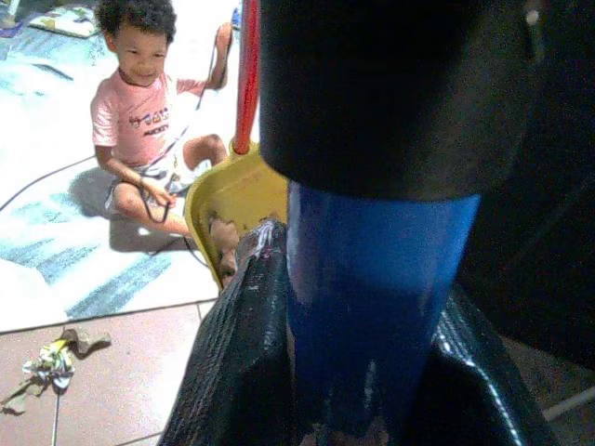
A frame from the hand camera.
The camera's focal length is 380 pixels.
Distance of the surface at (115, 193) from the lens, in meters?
1.036 m
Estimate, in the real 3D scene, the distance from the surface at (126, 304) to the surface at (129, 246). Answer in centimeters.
18.4 cm
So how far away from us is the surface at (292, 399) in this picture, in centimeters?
6.3 cm
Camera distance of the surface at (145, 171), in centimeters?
112.2 cm
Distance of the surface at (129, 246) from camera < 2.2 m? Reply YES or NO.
YES
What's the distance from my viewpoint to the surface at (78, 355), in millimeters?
799 mm
